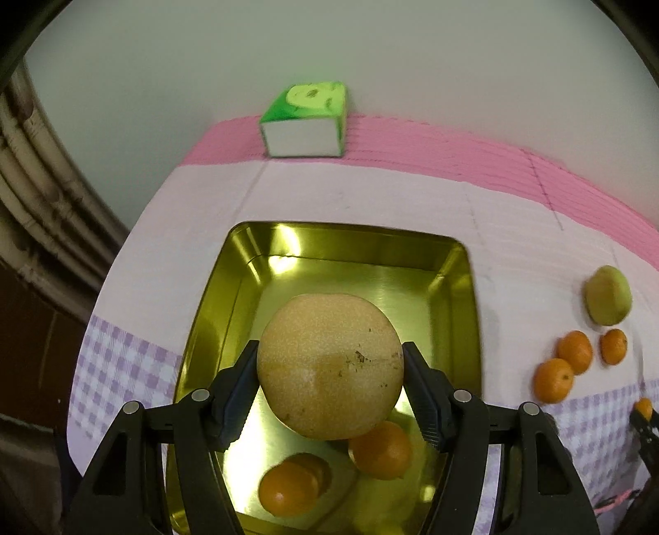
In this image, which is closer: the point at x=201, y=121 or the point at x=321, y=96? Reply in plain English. Of the two, the point at x=201, y=121 and the point at x=321, y=96, the one nearest the camera is the point at x=321, y=96.
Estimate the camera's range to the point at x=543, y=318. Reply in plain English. By my estimate, the point at x=543, y=318 is 17.7 cm from the camera.
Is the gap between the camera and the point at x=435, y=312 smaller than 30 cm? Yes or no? Yes
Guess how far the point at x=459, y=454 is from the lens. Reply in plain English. The point at x=459, y=454 lies at roughly 4.8 cm from the camera.
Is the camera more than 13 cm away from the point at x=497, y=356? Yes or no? Yes
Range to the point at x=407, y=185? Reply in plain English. Looking through the camera, the point at x=407, y=185 is about 26.1 cm away.
